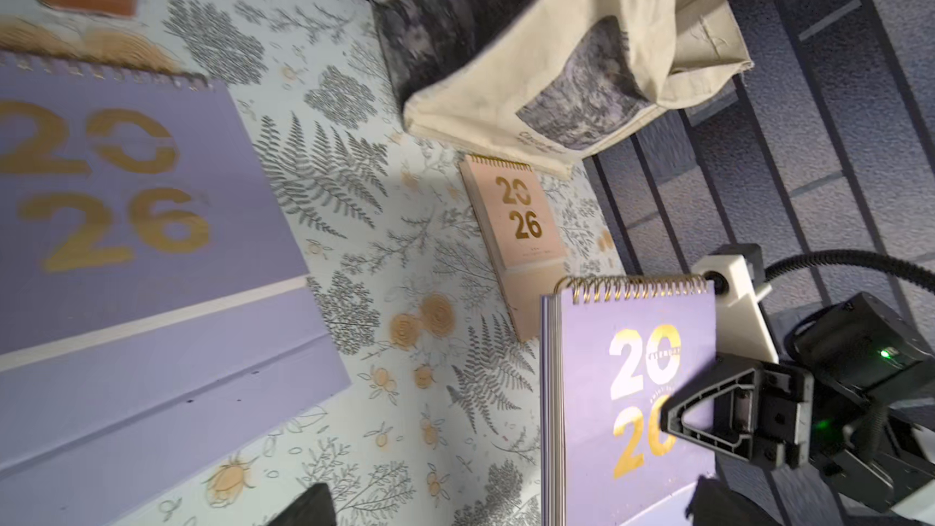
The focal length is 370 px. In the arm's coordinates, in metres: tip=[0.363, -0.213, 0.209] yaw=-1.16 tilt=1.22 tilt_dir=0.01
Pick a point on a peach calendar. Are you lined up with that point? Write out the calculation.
Peach calendar: at (521, 234)
Going straight down, the gripper lands at: (259, 522)
Offset right in the image ≈ 0.195 m
Offset up in the image ≈ 0.299 m
Image right, in the arm's axes = (cos(yaw), sin(yaw)) = (cos(-1.16), sin(-1.16)) = (0.399, -0.917)
Image up, in the arm's axes = (-sin(yaw), cos(yaw)) = (0.917, 0.399)
Move = offset right × image right + offset up × image up = 0.195 × (0.399, -0.917) + 0.299 × (0.917, 0.399) = (0.352, -0.060) m
Target = tip + move = (0.363, -0.213) + (0.352, -0.060) = (0.715, -0.273) m
Distance to move = √(0.352² + (-0.060)²) = 0.357 m
Lined up (within 0.02 m)? 0.357 ≥ 0.02, so no
